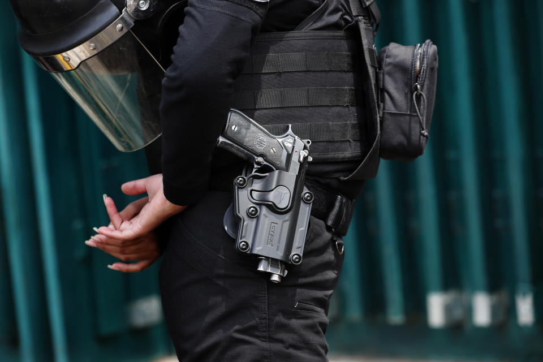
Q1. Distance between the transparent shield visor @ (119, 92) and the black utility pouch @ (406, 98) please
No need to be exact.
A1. 0.4 m

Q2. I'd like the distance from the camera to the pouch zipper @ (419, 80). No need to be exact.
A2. 1.3 m

